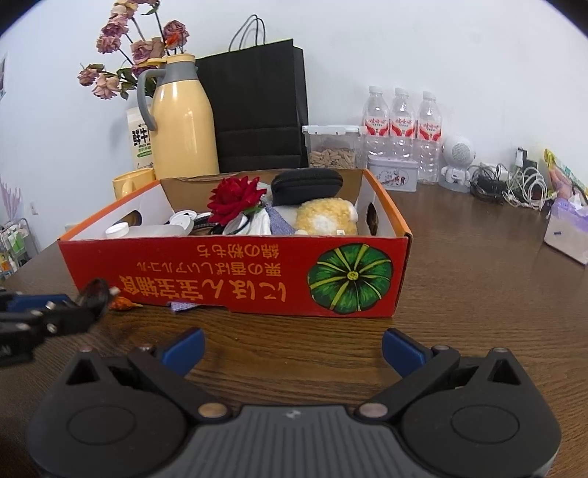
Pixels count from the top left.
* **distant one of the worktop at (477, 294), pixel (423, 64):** pixel (423, 64)
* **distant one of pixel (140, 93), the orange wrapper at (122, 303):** pixel (140, 93)
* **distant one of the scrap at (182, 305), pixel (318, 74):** pixel (318, 74)
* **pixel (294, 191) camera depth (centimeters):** 26.2
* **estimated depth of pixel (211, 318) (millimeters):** 211
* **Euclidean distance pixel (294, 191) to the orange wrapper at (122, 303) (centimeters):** 19.7
